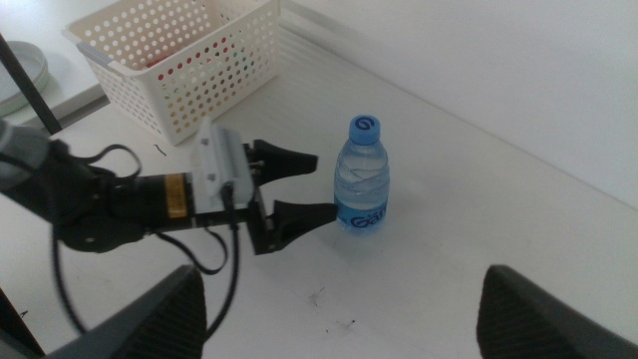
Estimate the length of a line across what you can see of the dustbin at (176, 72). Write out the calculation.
Physical size ≈ 28.3 cm
Opposite edges: (94, 72), (278, 72)
Size in the image = 278 - 94 = 184 px
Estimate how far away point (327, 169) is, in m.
0.63
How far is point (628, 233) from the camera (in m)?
0.55
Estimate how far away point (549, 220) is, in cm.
56.5
